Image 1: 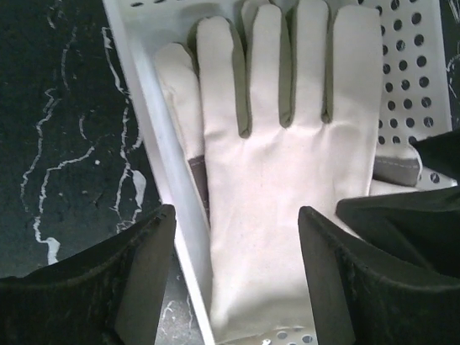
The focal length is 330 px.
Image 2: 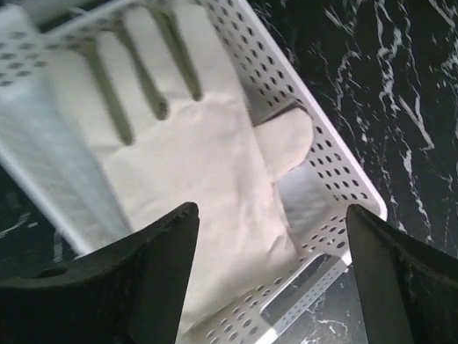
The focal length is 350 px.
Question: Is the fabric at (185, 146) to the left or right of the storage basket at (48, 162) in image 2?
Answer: right

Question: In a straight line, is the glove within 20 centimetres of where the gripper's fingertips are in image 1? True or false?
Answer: true

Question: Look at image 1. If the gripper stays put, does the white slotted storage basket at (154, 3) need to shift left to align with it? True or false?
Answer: false

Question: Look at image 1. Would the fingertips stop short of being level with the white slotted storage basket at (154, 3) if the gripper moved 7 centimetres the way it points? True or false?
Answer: true

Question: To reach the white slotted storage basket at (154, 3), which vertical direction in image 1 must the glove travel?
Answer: up

